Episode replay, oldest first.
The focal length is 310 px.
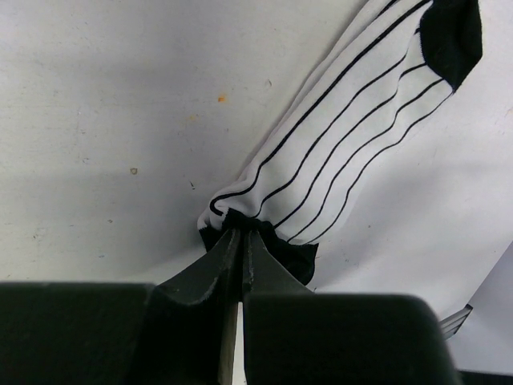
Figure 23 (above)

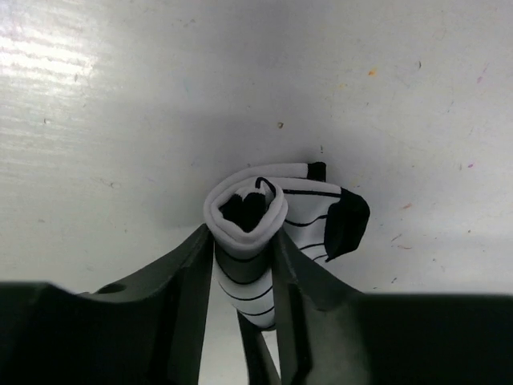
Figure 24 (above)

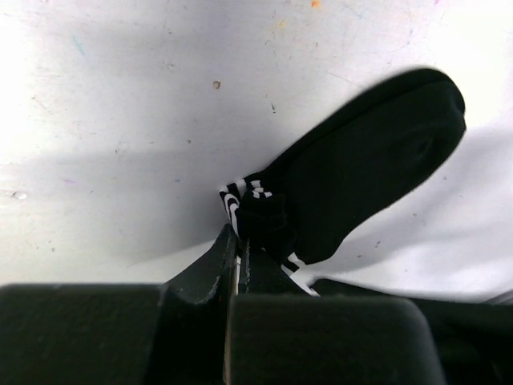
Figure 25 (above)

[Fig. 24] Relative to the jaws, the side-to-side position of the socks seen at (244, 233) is 0.2 cm to the right.
